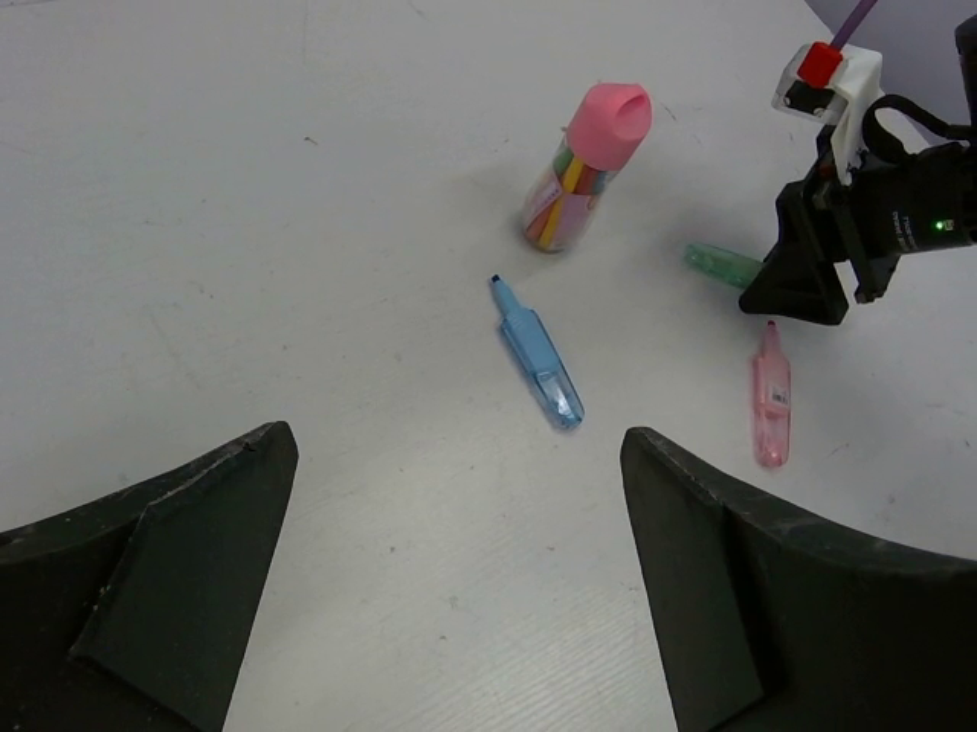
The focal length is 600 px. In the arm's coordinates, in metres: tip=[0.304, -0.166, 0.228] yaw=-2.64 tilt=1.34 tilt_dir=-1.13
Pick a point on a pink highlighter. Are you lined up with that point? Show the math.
Pink highlighter: pixel (771, 366)
Spot straight below the gripper: (376, 560)
Error right in the picture ~ 0.276 m
Error up in the picture ~ 0.145 m
Picture right, in the arm's axes = (cos(yaw), sin(yaw)) = (cos(-2.64), sin(-2.64)) = (-0.877, -0.481)
Picture up, in the arm's axes = (-sin(yaw), cos(yaw)) = (0.481, -0.877)
Move = error right * picture right + error up * picture up = 0.276 * (-0.877, -0.481) + 0.145 * (0.481, -0.877) = (-0.172, -0.260) m
New position = tip + move = (0.304, -0.166) + (-0.172, -0.260) = (0.132, -0.426) m
Length of the move = sqrt((-0.172)**2 + (-0.260)**2) = 0.312 m
Lined up (within 0.02 m)? 0.312 >= 0.02, so no
